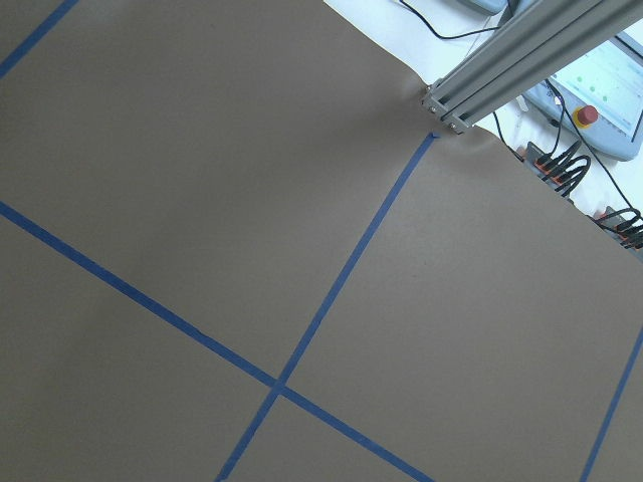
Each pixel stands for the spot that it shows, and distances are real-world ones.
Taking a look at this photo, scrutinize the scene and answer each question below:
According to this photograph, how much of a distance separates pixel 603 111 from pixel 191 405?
30.24 inches

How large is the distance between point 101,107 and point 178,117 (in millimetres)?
74

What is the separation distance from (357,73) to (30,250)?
1.310 ft

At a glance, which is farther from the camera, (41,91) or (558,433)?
(558,433)

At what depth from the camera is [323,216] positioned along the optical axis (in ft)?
1.720

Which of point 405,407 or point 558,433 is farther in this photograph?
point 558,433

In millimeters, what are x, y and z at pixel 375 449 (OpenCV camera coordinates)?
(57, 222, 504)

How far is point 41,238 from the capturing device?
1.445 feet

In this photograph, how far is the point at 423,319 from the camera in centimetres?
54.2

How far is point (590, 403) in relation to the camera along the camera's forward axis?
59.2 centimetres

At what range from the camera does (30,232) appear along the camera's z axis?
0.438m

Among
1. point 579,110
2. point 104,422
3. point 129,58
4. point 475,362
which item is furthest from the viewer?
point 579,110

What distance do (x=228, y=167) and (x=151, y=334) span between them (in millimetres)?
189

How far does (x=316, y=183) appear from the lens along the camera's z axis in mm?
528

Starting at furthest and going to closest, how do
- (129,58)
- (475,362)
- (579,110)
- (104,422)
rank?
(579,110) → (475,362) → (129,58) → (104,422)

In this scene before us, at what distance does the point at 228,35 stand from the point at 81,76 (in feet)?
0.527

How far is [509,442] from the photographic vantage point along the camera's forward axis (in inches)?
21.73

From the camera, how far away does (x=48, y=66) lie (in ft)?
1.520

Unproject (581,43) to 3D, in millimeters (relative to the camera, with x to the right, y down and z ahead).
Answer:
(224, -173, 402)

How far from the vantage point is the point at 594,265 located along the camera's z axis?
62.5cm

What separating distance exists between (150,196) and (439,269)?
0.335m

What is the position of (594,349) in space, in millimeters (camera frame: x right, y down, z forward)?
(354, 138, 606)
